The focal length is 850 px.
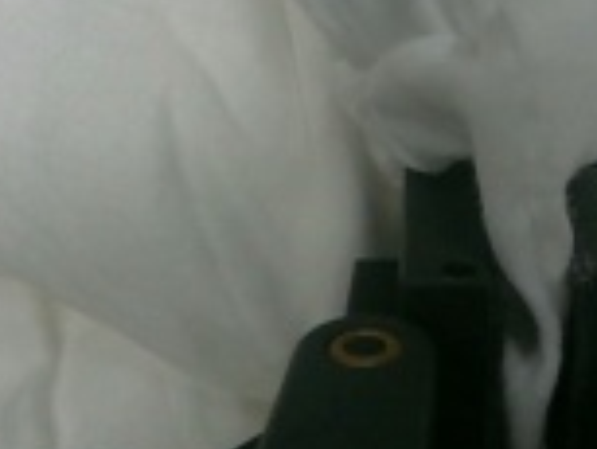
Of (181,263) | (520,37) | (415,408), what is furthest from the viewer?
(181,263)

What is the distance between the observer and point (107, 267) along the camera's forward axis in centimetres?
12.3

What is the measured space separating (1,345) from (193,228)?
0.040 metres

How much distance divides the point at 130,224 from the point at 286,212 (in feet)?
0.075

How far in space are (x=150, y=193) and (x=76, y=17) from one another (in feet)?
0.116

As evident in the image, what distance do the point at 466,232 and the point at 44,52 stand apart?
0.264 feet

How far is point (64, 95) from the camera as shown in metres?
0.133

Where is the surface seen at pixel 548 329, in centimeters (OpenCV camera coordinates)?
(2.4, 1.0, 8.0)

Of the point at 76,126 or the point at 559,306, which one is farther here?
the point at 76,126

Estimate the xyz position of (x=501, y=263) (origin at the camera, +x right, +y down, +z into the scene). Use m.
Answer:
(0.020, 0.004, 0.083)

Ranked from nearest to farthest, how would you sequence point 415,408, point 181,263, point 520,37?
point 415,408
point 520,37
point 181,263

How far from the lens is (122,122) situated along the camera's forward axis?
12.8 centimetres

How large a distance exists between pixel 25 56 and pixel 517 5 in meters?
0.078

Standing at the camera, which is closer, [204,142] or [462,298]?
[462,298]

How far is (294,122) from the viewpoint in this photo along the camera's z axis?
0.117m

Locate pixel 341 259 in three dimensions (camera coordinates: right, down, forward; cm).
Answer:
(0.6, 0.4, 11.0)

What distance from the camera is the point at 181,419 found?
0.402 ft

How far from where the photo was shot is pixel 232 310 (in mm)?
118

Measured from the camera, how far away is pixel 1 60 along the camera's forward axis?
0.452 feet

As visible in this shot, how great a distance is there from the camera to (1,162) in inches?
5.16

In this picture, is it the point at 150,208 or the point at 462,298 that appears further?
the point at 150,208

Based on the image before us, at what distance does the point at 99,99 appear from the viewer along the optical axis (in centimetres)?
13.1
